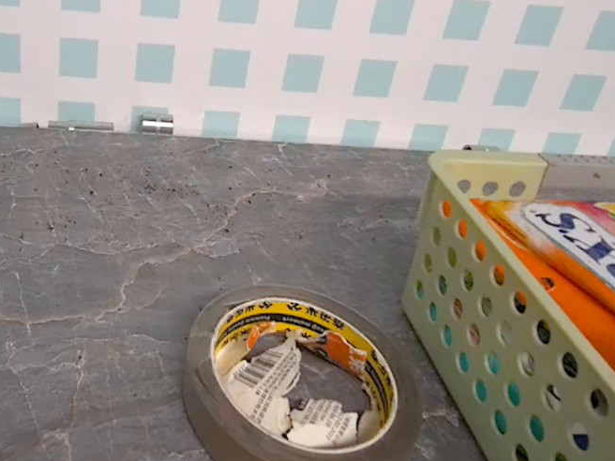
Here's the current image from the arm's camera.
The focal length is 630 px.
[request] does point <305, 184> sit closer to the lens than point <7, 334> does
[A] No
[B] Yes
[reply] A
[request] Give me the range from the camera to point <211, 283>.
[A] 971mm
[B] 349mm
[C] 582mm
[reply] B
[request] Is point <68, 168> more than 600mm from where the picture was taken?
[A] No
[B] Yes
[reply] A
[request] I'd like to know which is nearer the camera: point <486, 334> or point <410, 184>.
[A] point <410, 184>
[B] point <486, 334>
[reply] B
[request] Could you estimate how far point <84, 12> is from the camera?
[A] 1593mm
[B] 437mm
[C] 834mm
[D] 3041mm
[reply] B
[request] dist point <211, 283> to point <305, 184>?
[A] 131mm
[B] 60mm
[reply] A
